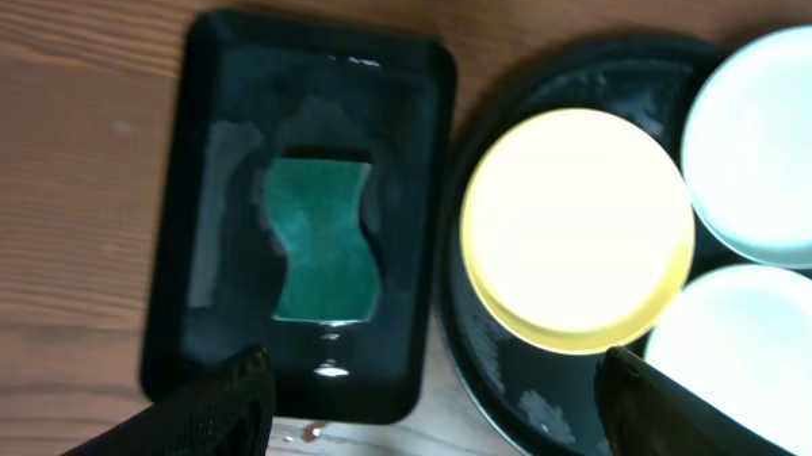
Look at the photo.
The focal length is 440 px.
Query: Turning the photo 90 degrees so its right edge becomes the bottom, would the green sponge be above or below the gripper?
Result: Above.
Query: With the camera's leftward direction counted as positive, is the sideways correction the gripper needs to line up with the green sponge positive or negative?
Result: Positive.
